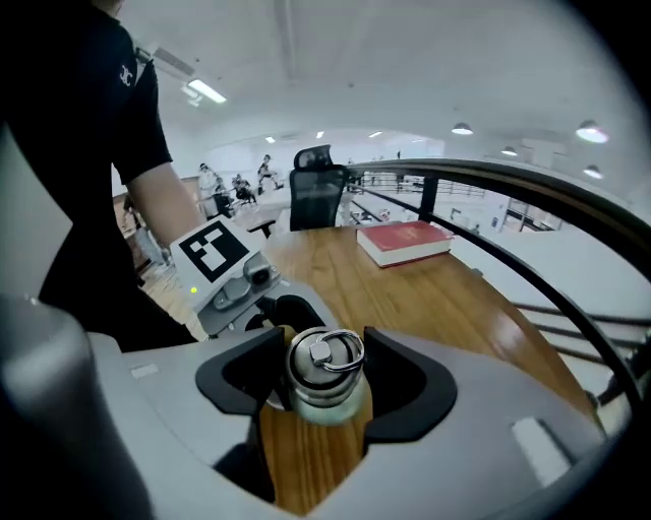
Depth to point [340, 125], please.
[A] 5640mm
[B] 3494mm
B
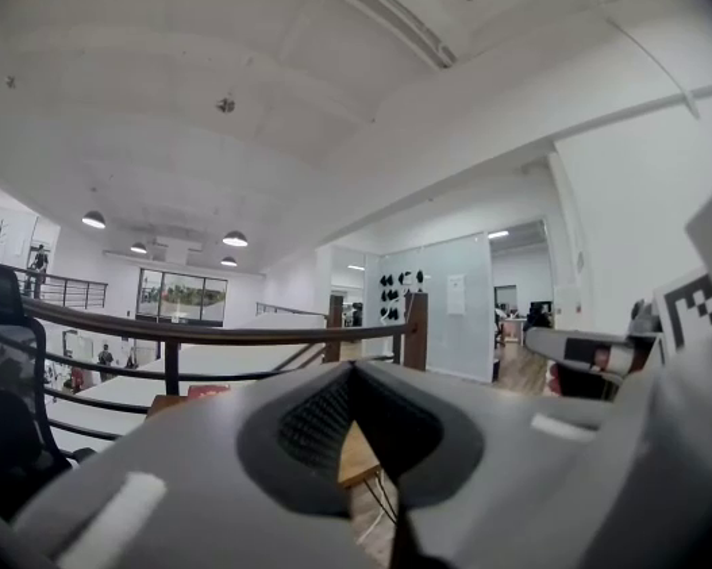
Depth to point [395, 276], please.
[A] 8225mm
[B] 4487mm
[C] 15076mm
B
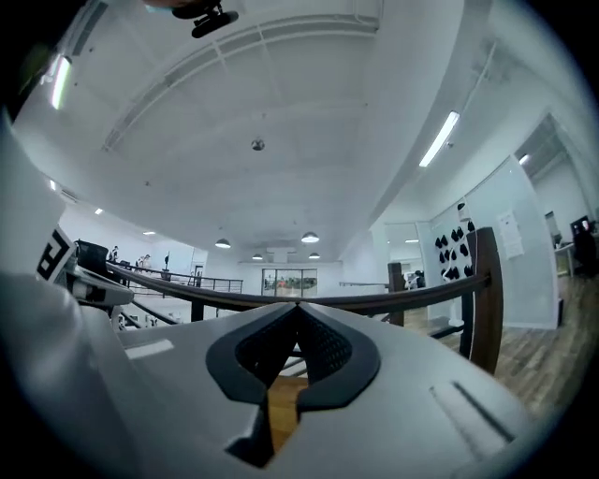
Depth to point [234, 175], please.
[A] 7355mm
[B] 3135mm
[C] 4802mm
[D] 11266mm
B
